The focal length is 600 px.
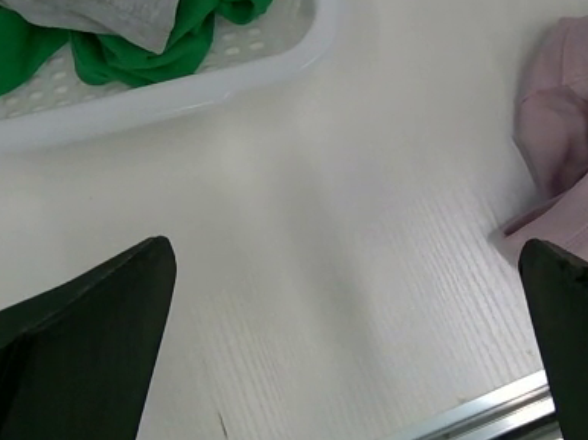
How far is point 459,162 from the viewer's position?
35.9 cm

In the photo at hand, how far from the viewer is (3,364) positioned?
0.084m

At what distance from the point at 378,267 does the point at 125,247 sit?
0.507 feet

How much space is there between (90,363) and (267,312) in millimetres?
259

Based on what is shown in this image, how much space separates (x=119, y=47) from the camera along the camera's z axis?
337mm

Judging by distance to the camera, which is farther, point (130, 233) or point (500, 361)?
point (130, 233)

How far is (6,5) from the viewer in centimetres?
33.3

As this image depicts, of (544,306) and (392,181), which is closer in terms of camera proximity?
(544,306)

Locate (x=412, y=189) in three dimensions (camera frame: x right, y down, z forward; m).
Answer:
(0.073, -0.019, 0.361)

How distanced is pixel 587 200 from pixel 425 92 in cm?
12.2

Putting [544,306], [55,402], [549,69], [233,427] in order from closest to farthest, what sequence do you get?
[55,402] < [544,306] < [549,69] < [233,427]

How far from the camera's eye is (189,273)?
1.219ft

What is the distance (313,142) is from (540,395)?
0.205 m

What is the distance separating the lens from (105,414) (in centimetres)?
11.6

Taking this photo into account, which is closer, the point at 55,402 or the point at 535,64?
the point at 55,402

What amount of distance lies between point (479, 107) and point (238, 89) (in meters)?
0.167

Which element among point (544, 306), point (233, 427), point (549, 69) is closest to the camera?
point (544, 306)

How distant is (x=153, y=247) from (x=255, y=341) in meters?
0.233

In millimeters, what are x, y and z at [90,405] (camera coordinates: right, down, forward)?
(-35, 32, 110)

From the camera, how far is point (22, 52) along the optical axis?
1.191 ft

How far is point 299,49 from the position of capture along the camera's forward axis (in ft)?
0.881

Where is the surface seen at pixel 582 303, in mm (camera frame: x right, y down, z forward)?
(55, 16, 109)

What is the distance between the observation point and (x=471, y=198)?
357 mm
